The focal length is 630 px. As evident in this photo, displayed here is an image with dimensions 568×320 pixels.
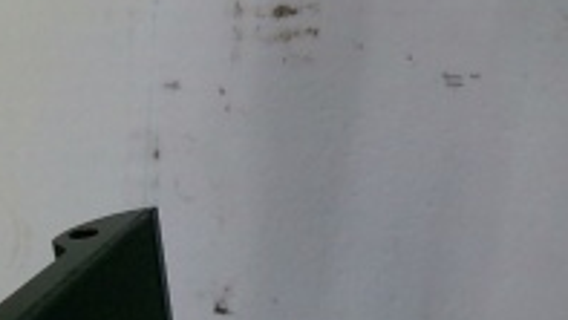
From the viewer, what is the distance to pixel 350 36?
27.9 centimetres

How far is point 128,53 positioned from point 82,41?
0.023m

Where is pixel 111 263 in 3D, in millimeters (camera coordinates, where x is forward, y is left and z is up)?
(90, 23, -14)

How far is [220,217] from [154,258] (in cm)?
18.9

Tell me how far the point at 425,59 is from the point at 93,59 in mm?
152

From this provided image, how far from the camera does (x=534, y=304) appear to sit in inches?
9.84

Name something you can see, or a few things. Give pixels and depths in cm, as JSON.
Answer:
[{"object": "white sheet", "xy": [482, 162], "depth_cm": 26.0}]

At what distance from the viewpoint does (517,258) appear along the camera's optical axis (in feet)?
0.831

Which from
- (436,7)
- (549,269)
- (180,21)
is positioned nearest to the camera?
(549,269)

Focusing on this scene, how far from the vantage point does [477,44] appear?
0.264 metres

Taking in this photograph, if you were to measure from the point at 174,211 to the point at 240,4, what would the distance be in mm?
98

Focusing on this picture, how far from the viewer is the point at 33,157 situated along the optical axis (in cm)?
31.8

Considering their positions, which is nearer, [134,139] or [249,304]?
[249,304]

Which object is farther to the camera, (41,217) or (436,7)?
(41,217)

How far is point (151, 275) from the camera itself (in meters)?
0.101

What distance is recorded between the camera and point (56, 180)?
31.4 cm

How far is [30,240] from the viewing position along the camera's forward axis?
0.316 metres

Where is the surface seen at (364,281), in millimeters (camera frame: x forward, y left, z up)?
(271, -36, -53)
